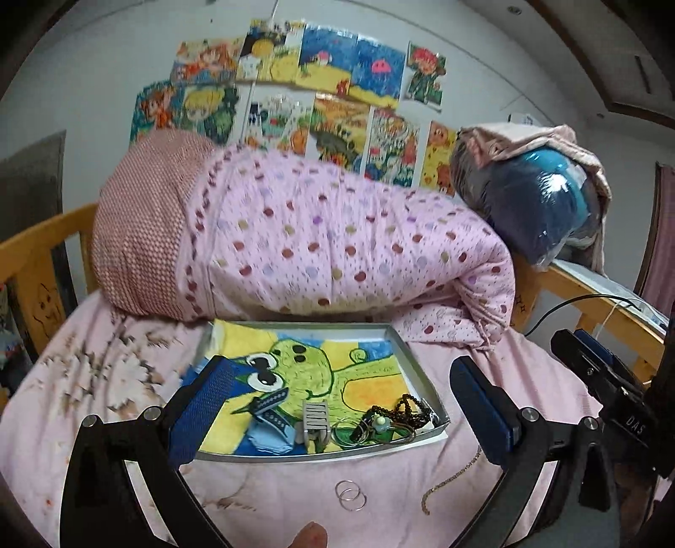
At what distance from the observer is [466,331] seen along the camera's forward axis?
498 mm

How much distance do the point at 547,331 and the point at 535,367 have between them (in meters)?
0.114

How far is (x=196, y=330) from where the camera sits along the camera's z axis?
42.4cm

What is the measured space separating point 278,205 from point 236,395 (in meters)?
0.327

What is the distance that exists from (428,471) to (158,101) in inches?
55.49

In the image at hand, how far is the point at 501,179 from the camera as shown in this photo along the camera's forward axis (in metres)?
0.518

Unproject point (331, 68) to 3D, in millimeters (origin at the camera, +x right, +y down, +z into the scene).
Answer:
(-33, -940, 842)

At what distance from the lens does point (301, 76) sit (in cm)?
82.9

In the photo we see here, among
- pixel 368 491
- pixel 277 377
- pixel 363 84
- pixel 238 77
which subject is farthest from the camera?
pixel 363 84

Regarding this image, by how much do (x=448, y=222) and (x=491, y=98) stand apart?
54.82 inches

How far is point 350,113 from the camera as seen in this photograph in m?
0.965

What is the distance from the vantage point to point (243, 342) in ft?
1.385

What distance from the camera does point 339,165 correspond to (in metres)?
1.065

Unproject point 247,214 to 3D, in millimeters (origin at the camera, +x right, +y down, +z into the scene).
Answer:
(-159, -122, 423)

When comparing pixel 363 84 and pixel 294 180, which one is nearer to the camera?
pixel 294 180

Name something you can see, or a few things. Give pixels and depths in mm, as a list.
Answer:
- tray (320, 456): 251 mm

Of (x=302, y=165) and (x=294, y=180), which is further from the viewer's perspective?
(x=302, y=165)

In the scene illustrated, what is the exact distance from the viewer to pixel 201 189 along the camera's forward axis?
0.403m
